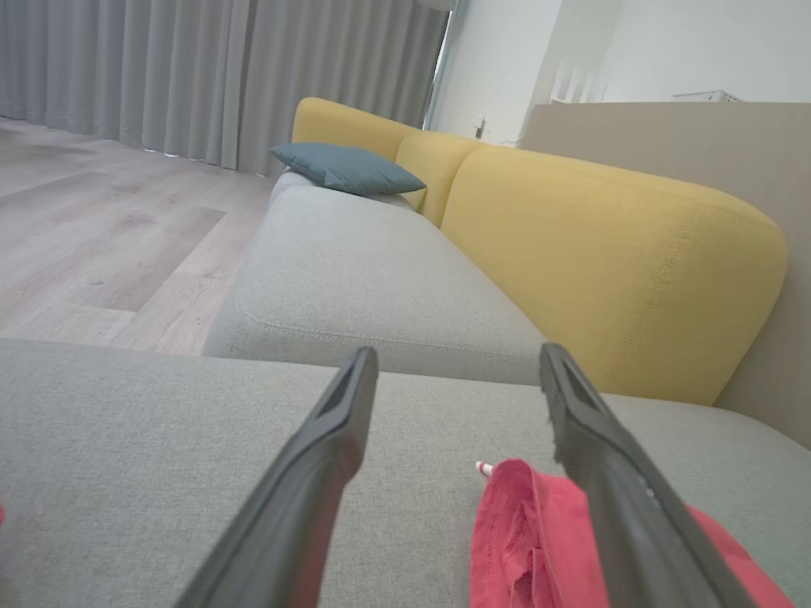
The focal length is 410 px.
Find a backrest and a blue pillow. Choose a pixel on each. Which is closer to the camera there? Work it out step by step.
Backrest: at (634, 258), depth ~ 67.8 cm
Blue pillow: at (344, 167), depth ~ 156.3 cm
Comparison: 67.8 < 156.3
Answer: backrest
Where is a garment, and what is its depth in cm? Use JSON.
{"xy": [536, 567], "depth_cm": 21.3}
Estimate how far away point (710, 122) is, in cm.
94.1
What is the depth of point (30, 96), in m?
2.613
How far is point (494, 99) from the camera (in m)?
2.113
